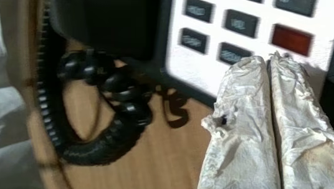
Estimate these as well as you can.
Say the depth of the red key seen at 291,38. [centimetres] A rough figure will do. Answer: 13cm
Determine the distance from the spot at 254,133 to the red key seen at 291,38. [centimetres] A rough figure will do. Answer: 5cm
Please tell me the depth of the spot at 254,133 as seen from the camera. [centimetres] A rough figure will do. Answer: 9cm
